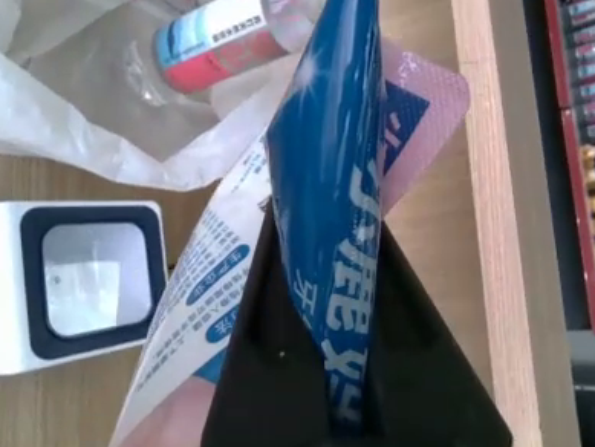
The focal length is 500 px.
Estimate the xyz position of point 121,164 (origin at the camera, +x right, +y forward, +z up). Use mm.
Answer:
(-102, 284, 34)

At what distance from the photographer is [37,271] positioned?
0.26m

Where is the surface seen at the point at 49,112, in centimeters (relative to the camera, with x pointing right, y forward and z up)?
(-12.7, 24.9, 5.7)

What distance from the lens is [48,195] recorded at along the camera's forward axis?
305 millimetres

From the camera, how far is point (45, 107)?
247 mm

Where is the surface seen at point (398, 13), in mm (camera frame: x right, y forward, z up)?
(95, 481, 200)

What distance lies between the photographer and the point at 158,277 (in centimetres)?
33.9

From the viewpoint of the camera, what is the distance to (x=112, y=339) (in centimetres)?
30.4

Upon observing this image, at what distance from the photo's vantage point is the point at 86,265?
30.2cm

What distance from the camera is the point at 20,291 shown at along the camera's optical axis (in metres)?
0.26

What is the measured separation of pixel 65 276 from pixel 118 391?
97mm

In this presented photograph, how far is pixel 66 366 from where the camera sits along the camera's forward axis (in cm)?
30.8

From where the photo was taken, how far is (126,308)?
32.3 cm
